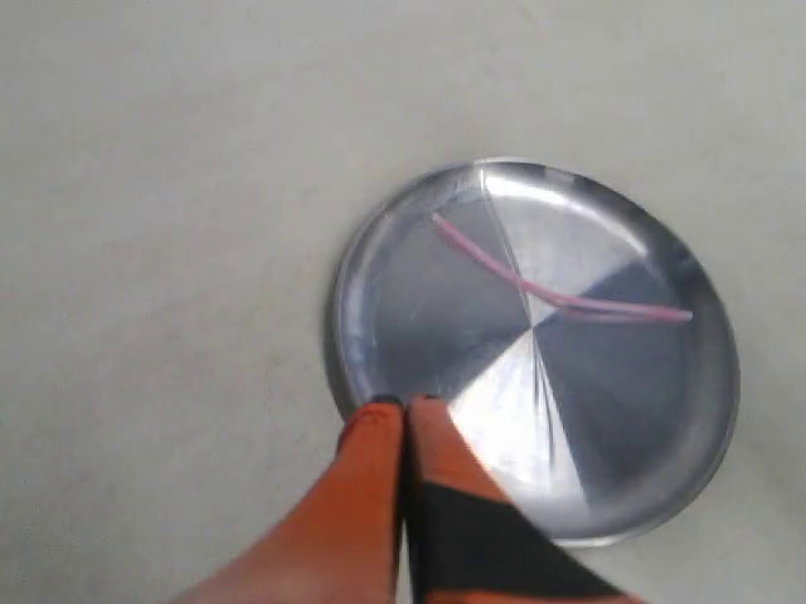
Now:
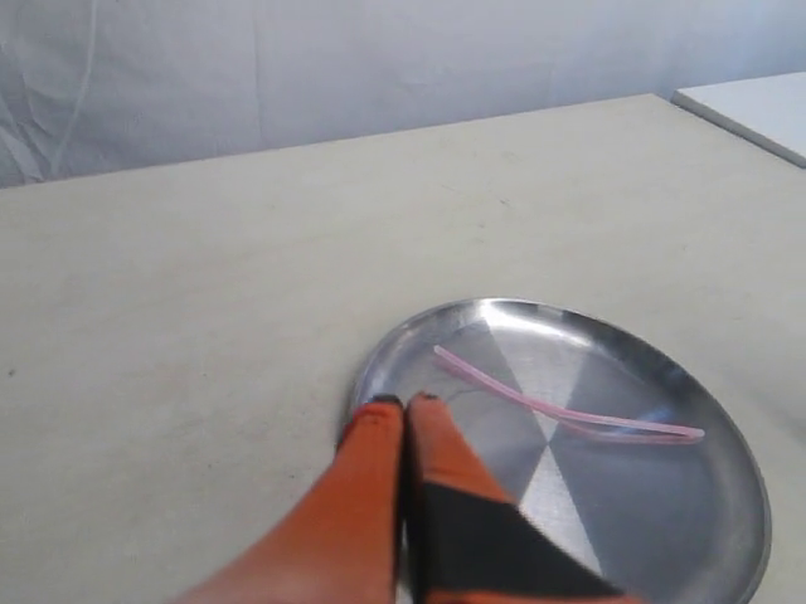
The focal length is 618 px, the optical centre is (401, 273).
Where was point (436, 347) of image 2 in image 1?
[433, 215]
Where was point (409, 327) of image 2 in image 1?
[402, 198]
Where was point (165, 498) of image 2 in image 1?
[158, 385]
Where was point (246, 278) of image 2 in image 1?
[225, 128]
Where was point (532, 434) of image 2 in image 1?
[517, 316]
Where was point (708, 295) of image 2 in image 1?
[736, 143]
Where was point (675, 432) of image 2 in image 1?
[665, 314]
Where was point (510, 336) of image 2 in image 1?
[511, 203]
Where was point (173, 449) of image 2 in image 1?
[161, 334]
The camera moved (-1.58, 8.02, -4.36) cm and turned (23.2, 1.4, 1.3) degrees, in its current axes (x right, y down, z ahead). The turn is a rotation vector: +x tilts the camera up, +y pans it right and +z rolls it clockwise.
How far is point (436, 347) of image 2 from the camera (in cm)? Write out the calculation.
Same point in image 1: (433, 215)
Lens distortion: small
Without the rotation = (433, 215) rotated by (-23.2, -1.4, -1.3) degrees = (420, 471)
Disparity in y = 471 - 347 = 124 px
Pixels from centre = 471 - 273 = 198 px
Depth = (focal length · move down - pixels from centre · move ahead) / disparity = (618 · 8.02 - 198 · (-4.36)) / 124 = (4956.36 - (-863.28)) / 124 = 5819.64 / 124 = 46.9 cm
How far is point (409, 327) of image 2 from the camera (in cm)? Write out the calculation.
Same point in image 1: (402, 198)
Lens distortion: small
Without the rotation = (402, 198) rotated by (-23.2, -1.4, -1.3) degrees = (388, 454)
Disparity in y = 454 - 327 = 127 px
Pixels from centre = 454 - 273 = 181 px
Depth = (focal length · move down - pixels from centre · move ahead) / disparity = (618 · 8.02 - 181 · (-4.36)) / 127 = (4956.36 - (-789.16)) / 127 = 5745.52 / 127 = 45.2 cm
